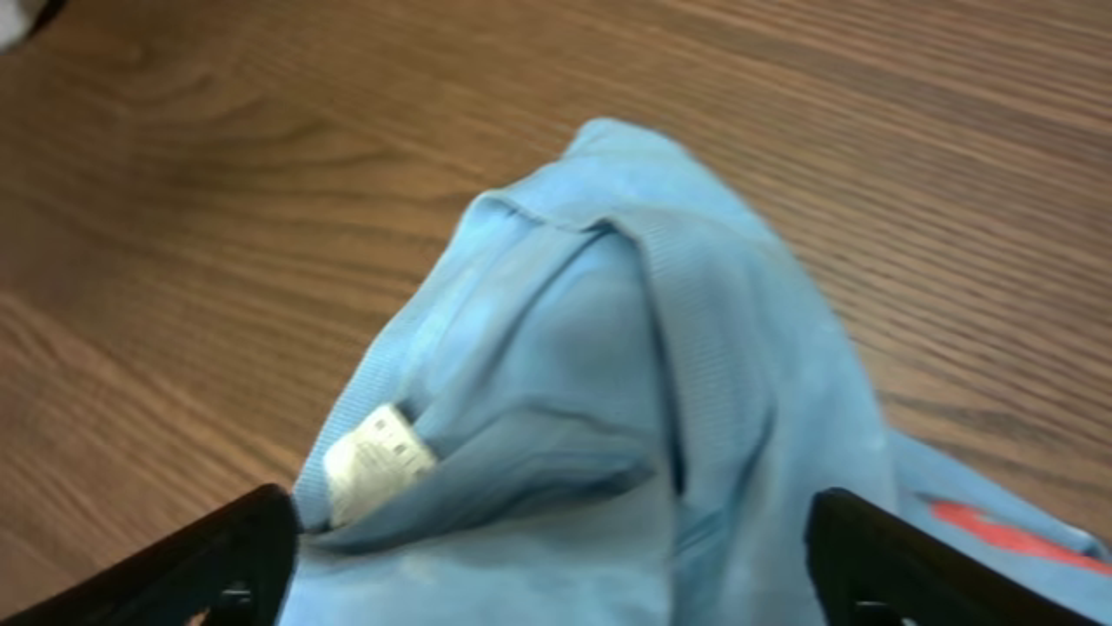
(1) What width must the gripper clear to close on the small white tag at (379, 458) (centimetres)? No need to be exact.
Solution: 3
